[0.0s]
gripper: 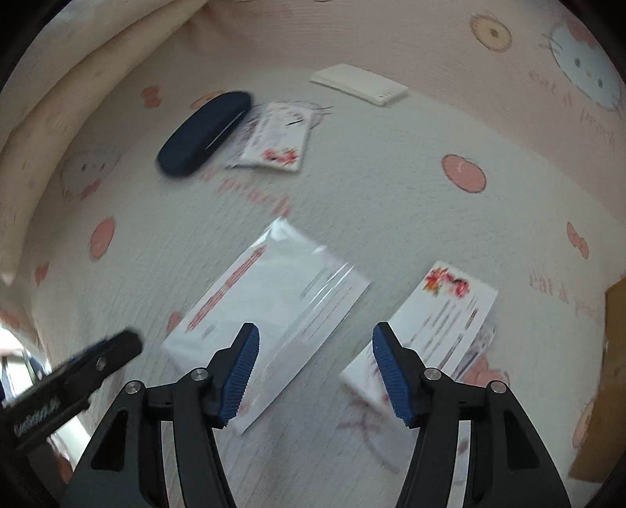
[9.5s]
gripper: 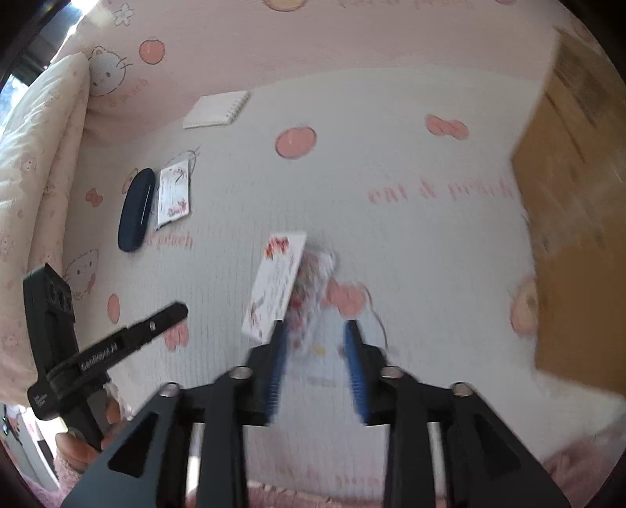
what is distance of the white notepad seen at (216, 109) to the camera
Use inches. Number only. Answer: 13.2
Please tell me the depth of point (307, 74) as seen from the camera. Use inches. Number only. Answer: 12.1
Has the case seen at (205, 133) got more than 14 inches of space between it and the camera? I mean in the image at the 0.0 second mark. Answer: no
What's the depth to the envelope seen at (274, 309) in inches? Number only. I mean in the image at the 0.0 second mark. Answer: 6.4
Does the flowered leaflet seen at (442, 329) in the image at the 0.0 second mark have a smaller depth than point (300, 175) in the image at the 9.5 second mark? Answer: yes
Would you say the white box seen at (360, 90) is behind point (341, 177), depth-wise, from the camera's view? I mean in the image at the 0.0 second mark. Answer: yes
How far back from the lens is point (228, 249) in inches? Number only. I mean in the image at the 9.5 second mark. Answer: 10.8
